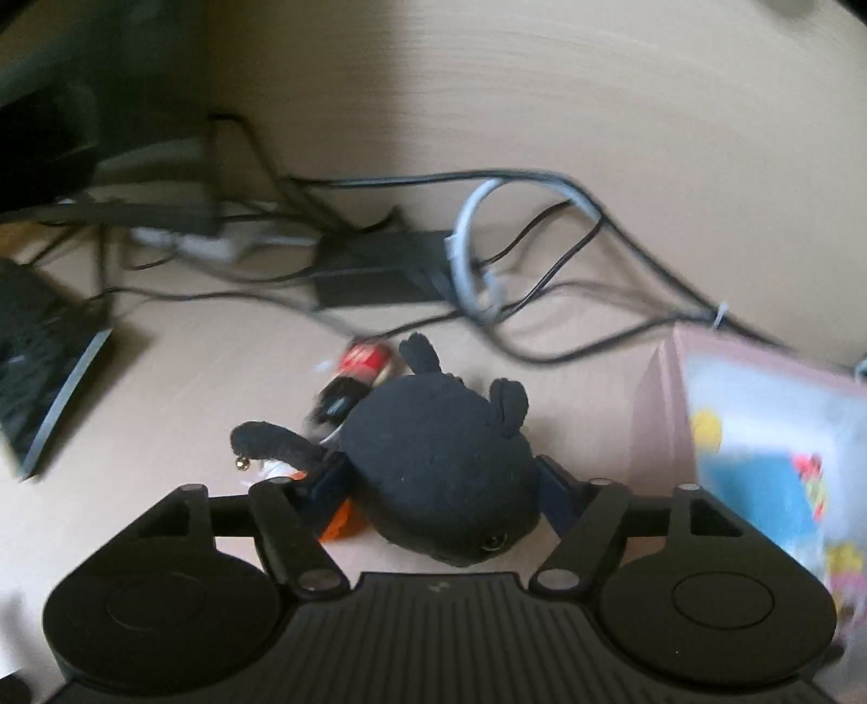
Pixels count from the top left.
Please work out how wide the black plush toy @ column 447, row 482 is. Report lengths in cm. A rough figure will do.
6 cm.

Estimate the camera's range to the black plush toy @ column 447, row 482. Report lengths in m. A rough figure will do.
0.11 m.

